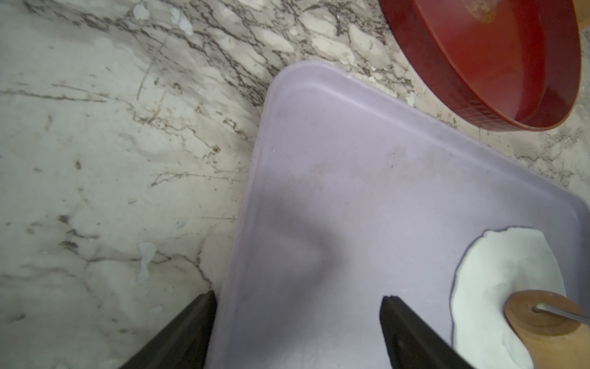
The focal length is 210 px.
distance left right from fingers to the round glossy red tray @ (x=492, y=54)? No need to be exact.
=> That's 8 inches right.
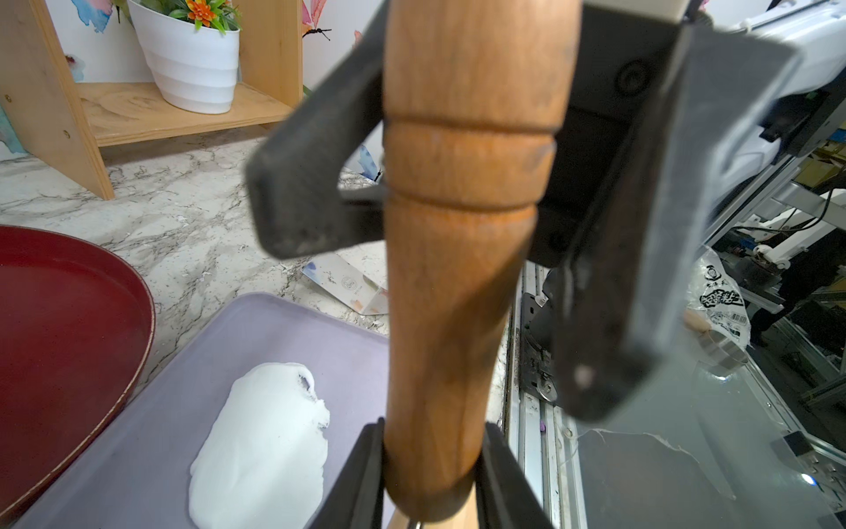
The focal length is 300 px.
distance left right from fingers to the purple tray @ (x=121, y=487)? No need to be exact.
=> That's 9 inches left.
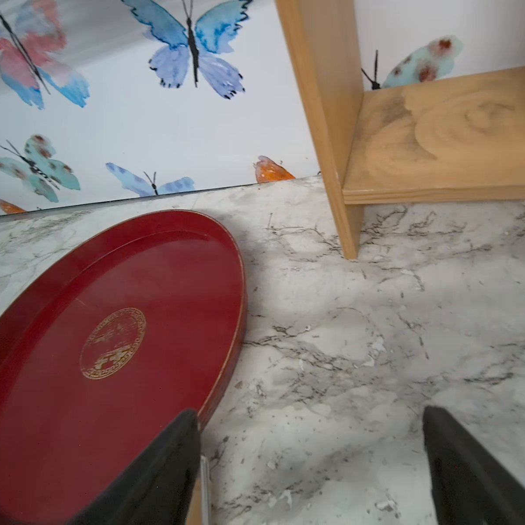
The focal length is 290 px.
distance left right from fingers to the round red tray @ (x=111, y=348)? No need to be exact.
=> That's 8 inches left.
